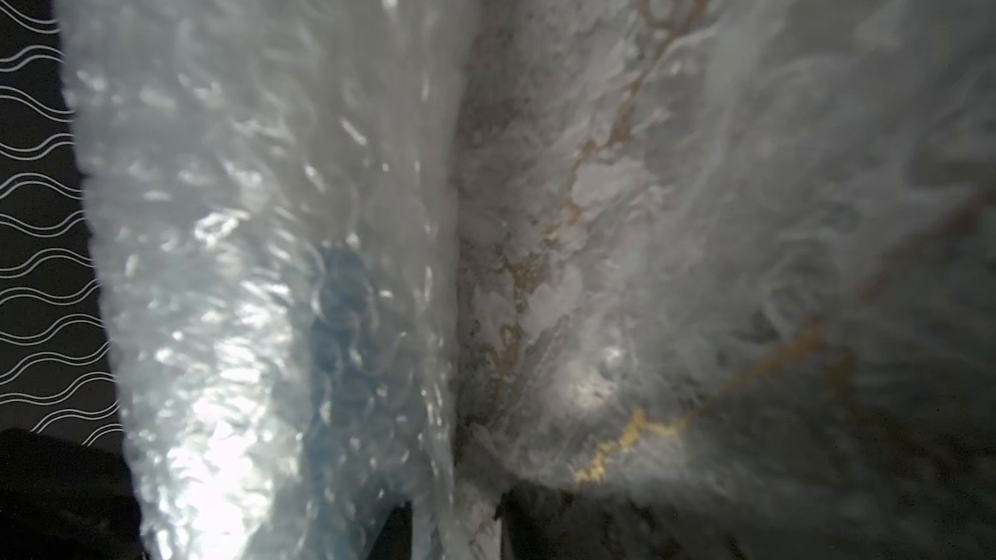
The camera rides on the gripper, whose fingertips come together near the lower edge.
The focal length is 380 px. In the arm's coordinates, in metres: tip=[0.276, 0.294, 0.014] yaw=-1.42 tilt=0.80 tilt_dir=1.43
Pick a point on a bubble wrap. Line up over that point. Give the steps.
Bubble wrap: at (263, 100)
Where the gripper would land: (487, 515)
Gap right in the image: about -0.013 m
Gap up in the image: about 0.088 m
Image right, in the arm's axes = (cos(yaw), sin(yaw)) = (cos(-1.42), sin(-1.42)) = (0.150, -0.989)
Image up, in the arm's axes = (-sin(yaw), cos(yaw)) = (0.989, 0.150)
Move = gap right * image right + gap up * image up = -0.013 * (0.150, -0.989) + 0.088 * (0.989, 0.150) = (0.085, 0.026) m
Goal = tip + move = (0.276, 0.294) + (0.085, 0.026) = (0.361, 0.320) m
Distance to move = sqrt(0.085^2 + 0.026^2) = 0.089 m
Lined up to begin with (within 0.02 m)? 0.089 >= 0.02, so no
